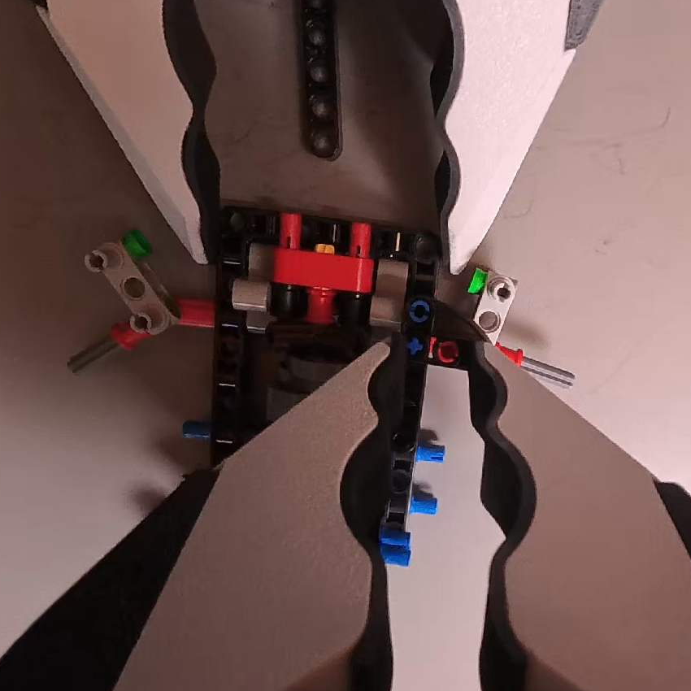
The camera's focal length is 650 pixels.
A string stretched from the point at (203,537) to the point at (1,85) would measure 0.151 meters.
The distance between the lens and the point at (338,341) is 0.173 meters.
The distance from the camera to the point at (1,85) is 0.188 meters.
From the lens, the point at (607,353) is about 0.175 meters away.
